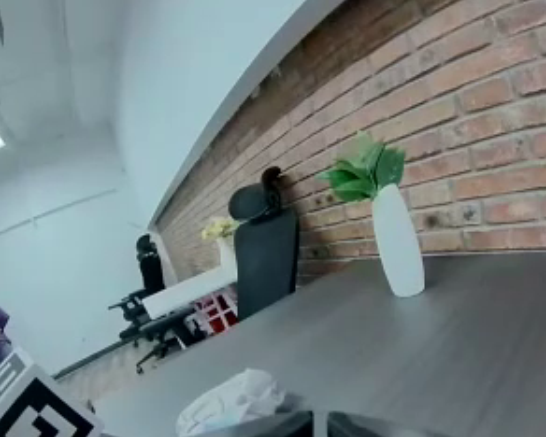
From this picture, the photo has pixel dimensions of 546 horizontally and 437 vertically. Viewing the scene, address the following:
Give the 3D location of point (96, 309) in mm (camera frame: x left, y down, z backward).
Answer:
(2436, 1125, -3502)

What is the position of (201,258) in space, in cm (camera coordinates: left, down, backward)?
(63.8, 34.0, -248.5)

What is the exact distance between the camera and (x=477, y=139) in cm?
49.0

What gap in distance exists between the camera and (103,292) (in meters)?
3.586

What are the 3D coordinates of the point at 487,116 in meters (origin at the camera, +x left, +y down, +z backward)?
(-0.409, -0.222, -0.464)

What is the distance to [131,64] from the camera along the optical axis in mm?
2089

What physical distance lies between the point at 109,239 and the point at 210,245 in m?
2.366

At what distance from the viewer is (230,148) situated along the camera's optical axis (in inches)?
55.23

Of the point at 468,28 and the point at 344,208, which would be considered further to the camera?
the point at 344,208

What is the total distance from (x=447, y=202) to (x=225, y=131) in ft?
3.620

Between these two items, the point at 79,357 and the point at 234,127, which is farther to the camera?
the point at 79,357

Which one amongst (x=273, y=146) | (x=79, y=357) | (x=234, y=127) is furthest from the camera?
(x=79, y=357)

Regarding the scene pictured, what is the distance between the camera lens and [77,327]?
10.989ft

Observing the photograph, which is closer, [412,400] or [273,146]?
[412,400]

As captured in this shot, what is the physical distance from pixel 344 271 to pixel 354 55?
0.590 meters

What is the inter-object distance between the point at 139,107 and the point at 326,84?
1.910m

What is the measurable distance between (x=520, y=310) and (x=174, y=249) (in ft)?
11.094

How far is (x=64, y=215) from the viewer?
11.534 ft

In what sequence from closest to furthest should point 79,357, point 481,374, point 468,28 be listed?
point 481,374
point 468,28
point 79,357

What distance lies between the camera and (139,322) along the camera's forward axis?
2.397 m

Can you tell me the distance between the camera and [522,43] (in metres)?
0.369

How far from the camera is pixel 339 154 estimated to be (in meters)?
0.832

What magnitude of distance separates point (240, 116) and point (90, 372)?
3549mm
